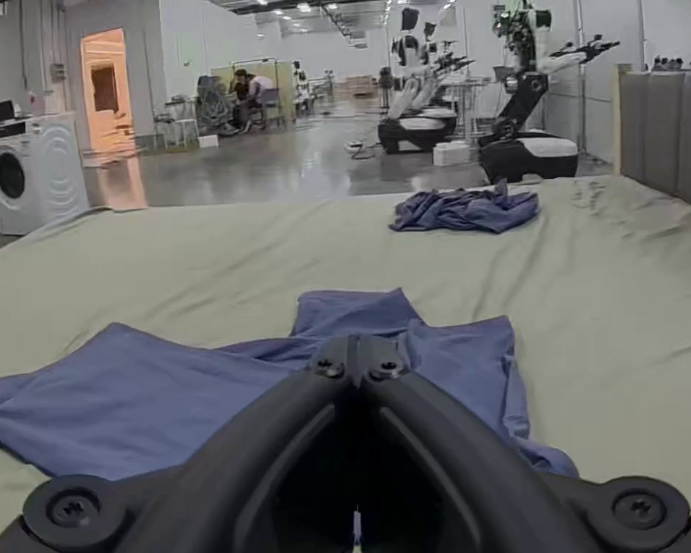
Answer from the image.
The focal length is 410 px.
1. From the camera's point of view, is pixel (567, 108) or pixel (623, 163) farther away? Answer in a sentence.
In this photo, of pixel (623, 163) and pixel (567, 108), the more distant one is pixel (567, 108).
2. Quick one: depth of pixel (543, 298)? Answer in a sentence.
The distance between the camera and pixel (543, 298) comes out to 60 centimeters.
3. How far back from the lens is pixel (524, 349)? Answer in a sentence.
Measured from the camera, pixel (524, 349) is 50 centimeters away.
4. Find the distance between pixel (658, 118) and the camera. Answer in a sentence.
The camera sees pixel (658, 118) at a depth of 87 centimeters.
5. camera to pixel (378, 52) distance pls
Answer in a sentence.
From the look of it, pixel (378, 52) is 690 centimeters from the camera.
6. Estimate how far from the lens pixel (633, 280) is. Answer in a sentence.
The distance from the camera to pixel (633, 280) is 59 centimeters.
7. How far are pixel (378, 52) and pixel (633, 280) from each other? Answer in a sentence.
In the real scene, pixel (378, 52) and pixel (633, 280) are separated by 758 centimeters, point to point.
